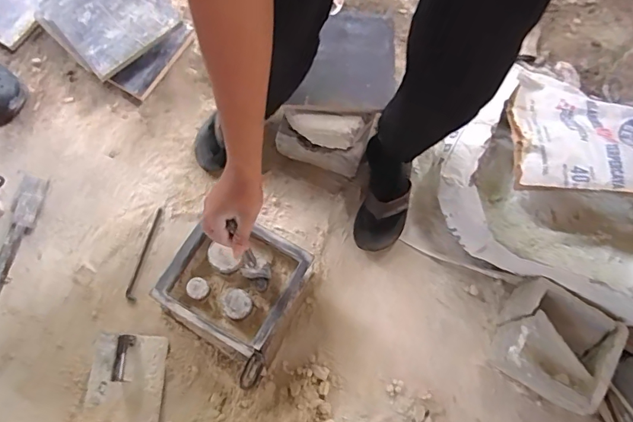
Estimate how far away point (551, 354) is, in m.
0.856
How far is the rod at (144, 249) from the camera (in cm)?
103.6
